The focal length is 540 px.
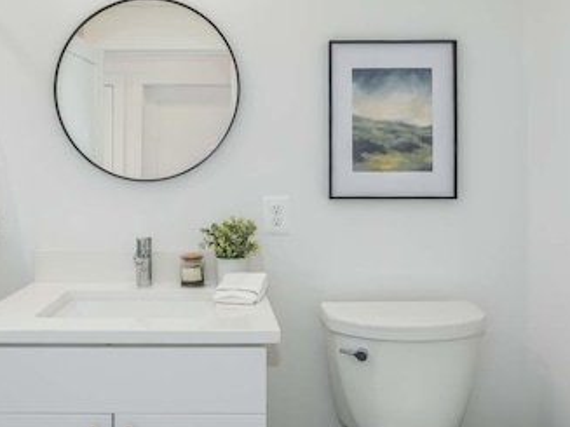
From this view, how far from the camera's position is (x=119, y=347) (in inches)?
49.0

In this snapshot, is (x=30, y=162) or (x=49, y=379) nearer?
(x=49, y=379)

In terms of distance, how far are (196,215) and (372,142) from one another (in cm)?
62

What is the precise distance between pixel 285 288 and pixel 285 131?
52 cm

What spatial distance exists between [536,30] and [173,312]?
4.72ft

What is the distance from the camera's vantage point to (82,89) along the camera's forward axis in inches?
66.9

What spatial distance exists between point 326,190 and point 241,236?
335 millimetres

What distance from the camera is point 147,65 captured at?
1.71 metres

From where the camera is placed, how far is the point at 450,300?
6.18 feet

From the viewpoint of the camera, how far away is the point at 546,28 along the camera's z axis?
177cm

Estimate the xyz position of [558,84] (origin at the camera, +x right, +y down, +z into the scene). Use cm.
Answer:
(80, -38, 172)

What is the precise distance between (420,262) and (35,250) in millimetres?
1272

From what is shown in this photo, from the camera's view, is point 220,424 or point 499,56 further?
point 499,56

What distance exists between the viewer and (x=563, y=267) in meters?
1.74

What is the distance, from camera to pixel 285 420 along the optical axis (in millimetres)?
1834

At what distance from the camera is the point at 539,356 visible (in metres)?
1.88

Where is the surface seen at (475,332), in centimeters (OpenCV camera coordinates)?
(52, 33, 162)

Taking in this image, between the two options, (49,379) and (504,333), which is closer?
(49,379)

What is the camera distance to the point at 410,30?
1835 millimetres

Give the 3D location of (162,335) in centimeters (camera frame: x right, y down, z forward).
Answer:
(-29, 28, 124)

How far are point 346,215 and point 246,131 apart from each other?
1.41 feet
